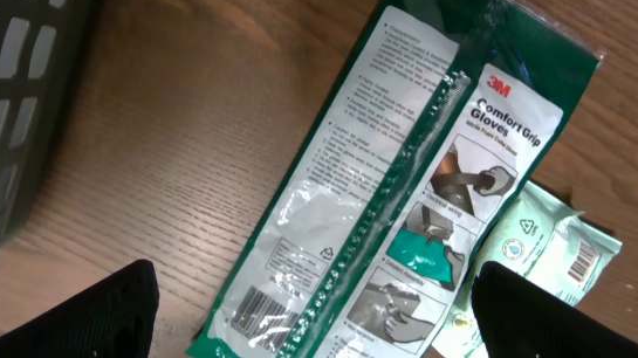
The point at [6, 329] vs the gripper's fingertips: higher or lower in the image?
Lower
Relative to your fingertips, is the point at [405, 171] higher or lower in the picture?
Higher
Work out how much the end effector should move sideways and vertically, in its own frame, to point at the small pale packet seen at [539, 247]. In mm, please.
143 mm right and 88 mm down
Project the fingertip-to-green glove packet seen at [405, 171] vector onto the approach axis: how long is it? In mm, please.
133 mm
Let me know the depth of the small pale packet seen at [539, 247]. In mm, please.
237 mm
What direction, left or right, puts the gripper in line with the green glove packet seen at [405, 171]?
Right
